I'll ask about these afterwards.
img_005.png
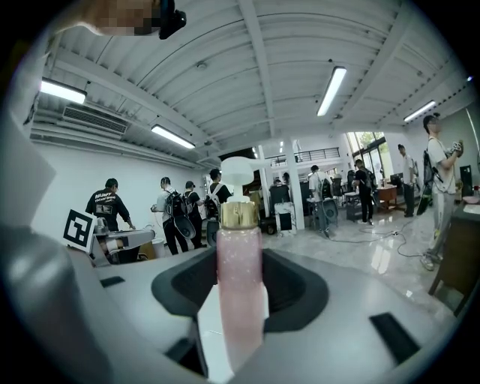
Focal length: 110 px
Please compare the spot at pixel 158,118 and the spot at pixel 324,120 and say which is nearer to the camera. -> The spot at pixel 158,118.
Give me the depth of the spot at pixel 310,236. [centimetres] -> 233 centimetres.
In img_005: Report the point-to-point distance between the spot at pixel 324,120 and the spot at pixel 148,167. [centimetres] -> 516 centimetres.
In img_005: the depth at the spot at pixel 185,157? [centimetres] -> 382 centimetres.
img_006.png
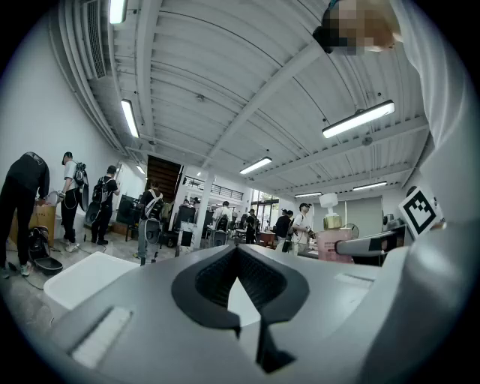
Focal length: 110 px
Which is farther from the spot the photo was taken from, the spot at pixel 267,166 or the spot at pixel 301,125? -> The spot at pixel 267,166.
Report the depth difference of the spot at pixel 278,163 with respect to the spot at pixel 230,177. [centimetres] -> -113 centimetres.
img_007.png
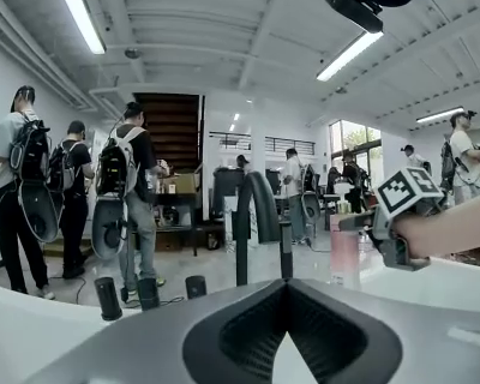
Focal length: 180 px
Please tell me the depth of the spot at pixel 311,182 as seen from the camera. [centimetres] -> 276 centimetres.
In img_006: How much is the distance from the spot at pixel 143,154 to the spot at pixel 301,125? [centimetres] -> 469 centimetres.
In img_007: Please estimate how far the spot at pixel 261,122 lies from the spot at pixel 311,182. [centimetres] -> 145 centimetres.
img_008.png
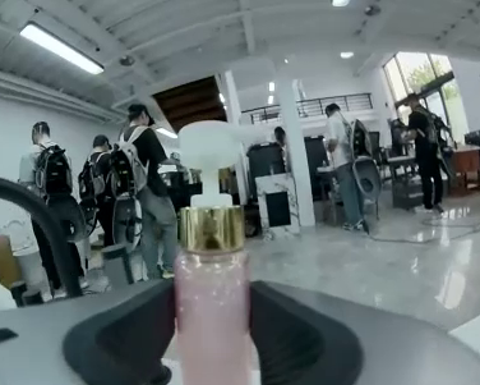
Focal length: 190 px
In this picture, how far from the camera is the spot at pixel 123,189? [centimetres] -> 141 centimetres.
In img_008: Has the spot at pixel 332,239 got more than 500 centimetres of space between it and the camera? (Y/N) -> N.
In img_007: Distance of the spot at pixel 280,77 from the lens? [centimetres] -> 289 centimetres.
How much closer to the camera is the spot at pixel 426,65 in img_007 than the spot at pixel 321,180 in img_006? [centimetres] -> 212 centimetres.
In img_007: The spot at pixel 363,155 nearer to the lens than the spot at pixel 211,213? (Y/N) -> N.
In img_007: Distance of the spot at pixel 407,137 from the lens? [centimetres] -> 366 centimetres.
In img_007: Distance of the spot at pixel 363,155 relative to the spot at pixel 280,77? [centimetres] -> 318 centimetres.
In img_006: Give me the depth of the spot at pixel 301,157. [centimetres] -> 270 centimetres.
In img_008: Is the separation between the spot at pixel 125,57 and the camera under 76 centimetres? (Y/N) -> N.
